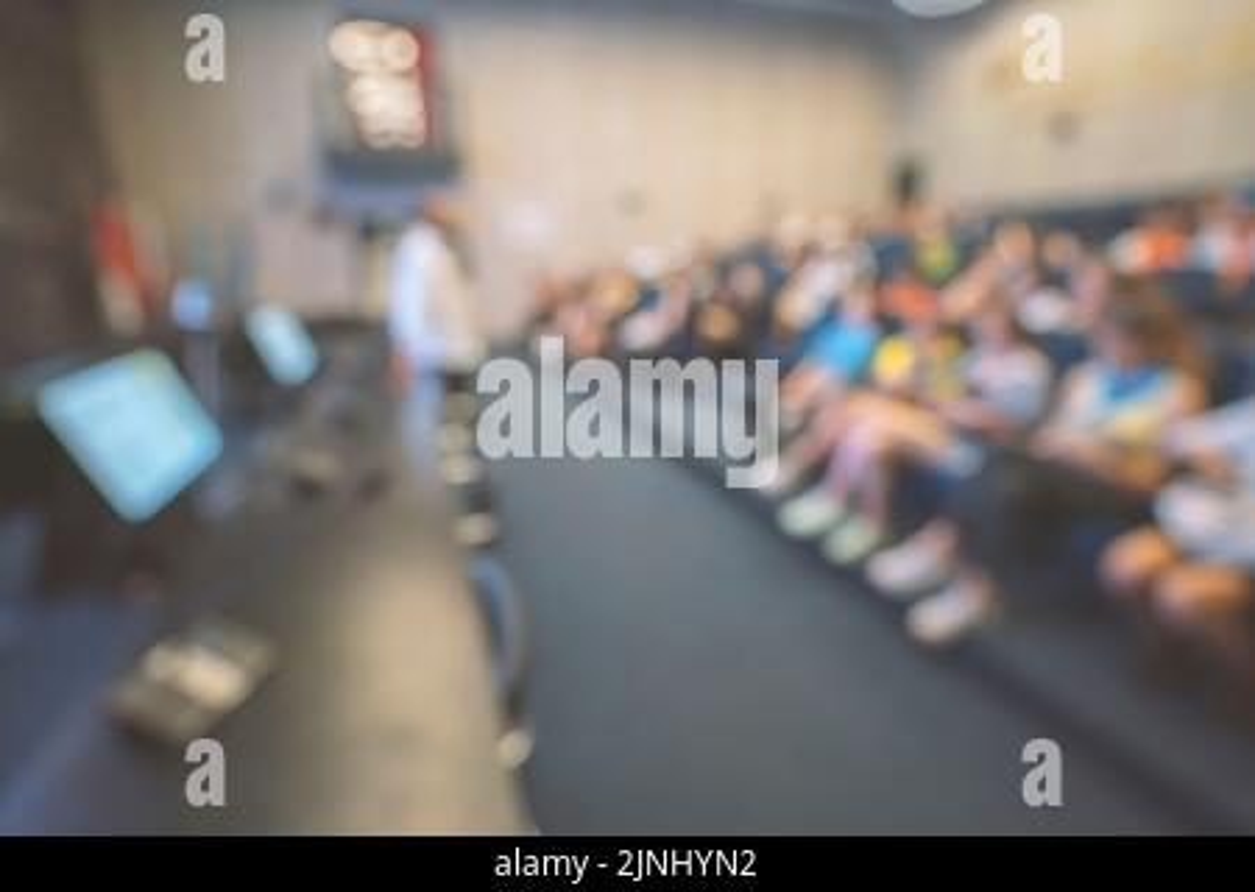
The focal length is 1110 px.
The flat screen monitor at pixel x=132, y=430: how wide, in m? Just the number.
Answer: 0.47
